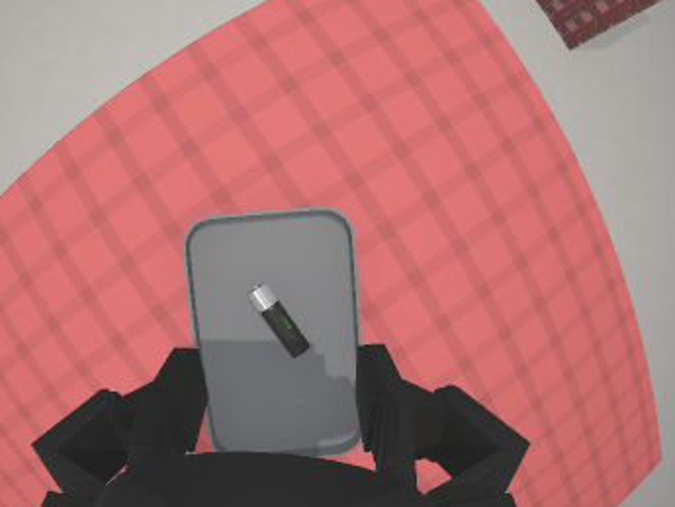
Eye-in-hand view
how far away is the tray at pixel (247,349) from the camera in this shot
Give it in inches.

9.9 in

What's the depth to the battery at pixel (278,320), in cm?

23.8 cm

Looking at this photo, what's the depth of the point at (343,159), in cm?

25.7 cm

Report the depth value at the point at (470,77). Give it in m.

0.268 m

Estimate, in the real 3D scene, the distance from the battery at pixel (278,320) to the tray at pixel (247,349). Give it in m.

0.034 m

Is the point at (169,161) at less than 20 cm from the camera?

no

